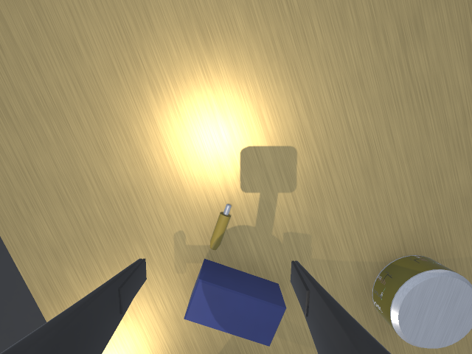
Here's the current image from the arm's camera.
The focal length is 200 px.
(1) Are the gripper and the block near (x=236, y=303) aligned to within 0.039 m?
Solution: No.
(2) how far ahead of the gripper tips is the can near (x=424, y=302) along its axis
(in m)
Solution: 0.045 m.
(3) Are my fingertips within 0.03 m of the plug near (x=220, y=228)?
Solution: No.
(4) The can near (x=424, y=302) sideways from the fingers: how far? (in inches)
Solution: Right 7.5 in.
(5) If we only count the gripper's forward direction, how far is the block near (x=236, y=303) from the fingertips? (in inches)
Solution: 1.6 in.
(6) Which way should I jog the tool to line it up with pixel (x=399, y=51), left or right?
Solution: Right.
